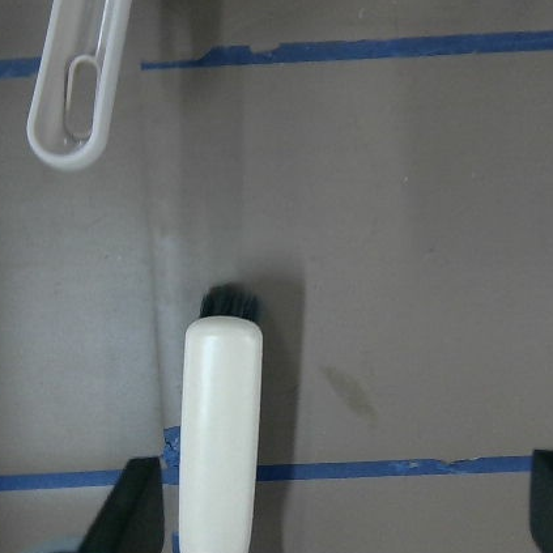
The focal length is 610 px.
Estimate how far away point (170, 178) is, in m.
0.356
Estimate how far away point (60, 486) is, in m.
0.385
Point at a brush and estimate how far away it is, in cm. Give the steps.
Position in the image: (222, 345)
Edge pixels: (182, 421), (258, 425)
Span in the image = sqrt((258 - 182)**2 + (425 - 421)**2) = 76 px
True span ~ 4.0 cm
Depth = focal length * true span / span in the image = 610 * 4.0 / 76 = 32.1 cm
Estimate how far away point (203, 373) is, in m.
0.317
